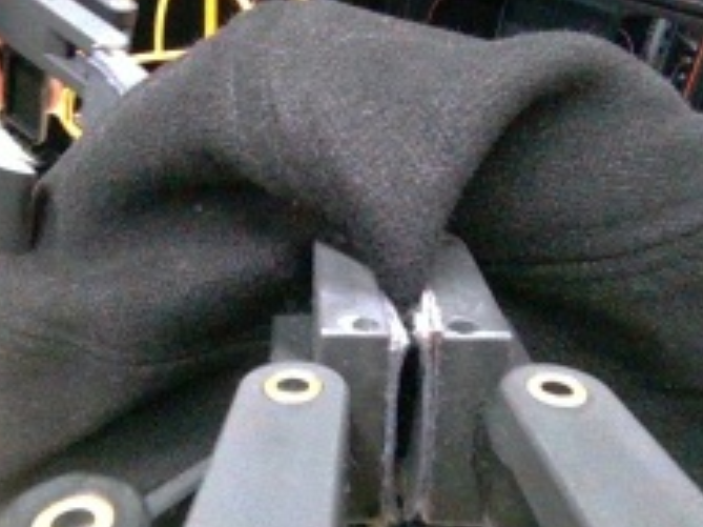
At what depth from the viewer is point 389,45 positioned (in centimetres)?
9.5

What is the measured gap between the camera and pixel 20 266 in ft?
0.379

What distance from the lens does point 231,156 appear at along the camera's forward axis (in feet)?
0.307

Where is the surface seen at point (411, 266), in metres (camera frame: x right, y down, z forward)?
(0.007, 0.000, 0.085)

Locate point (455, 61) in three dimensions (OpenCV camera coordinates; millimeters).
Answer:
(14, -27, 91)

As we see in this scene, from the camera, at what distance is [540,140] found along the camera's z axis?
0.094 m

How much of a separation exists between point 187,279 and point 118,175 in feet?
0.067

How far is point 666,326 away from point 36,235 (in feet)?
0.383

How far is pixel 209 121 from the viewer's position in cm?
9.4

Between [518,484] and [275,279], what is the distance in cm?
4.4

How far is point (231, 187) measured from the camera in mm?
104

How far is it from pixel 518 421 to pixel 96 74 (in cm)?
15.6

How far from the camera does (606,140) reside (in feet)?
0.305

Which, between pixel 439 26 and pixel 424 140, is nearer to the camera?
pixel 424 140

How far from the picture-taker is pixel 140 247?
0.344 ft

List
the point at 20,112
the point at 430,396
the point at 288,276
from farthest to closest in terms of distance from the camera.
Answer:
the point at 20,112 → the point at 288,276 → the point at 430,396

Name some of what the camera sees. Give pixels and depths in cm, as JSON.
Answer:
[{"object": "cloth", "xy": [405, 162], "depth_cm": 8.5}]
